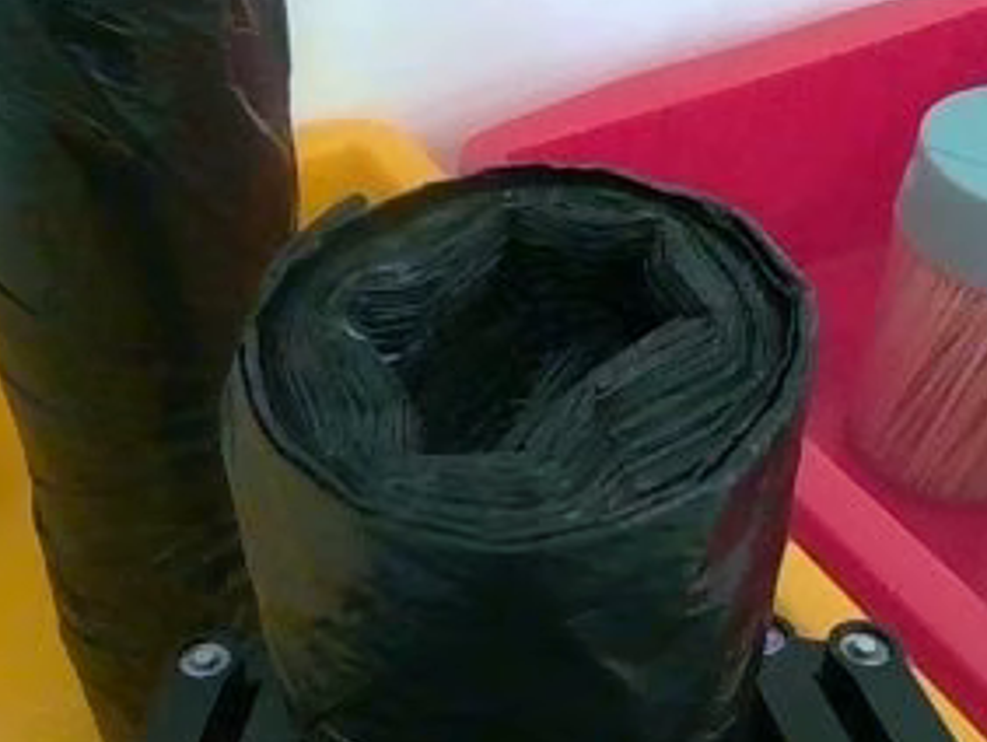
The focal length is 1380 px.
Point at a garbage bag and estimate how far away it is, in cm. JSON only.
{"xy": [463, 663], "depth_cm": 11.3}
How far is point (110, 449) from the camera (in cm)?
19.6
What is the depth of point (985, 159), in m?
0.280
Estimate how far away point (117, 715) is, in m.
0.234
